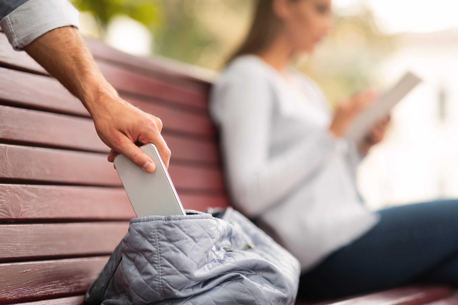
The distance separating the white smartphone @ (149, 186) and the book in woman's hands @ (381, 107) is roughly 785 millimeters.
The image puts the white smartphone at a depth of 1007 millimeters.
Measured point to point, the surface at (60, 231) and the gray sweater @ (287, 159) are 587 millimeters apart.
The camera is separated from the gray sweater by 1509 millimeters.
The book in woman's hands is at a depth of 1568 millimeters.
Of the surface at (118, 70) and the surface at (60, 231), the more distant from the viewpoint is the surface at (118, 70).
Measured from the camera, the surface at (127, 162) is 1013 millimeters away.
The image puts the surface at (34, 36) at a depth of 1061 millimeters.
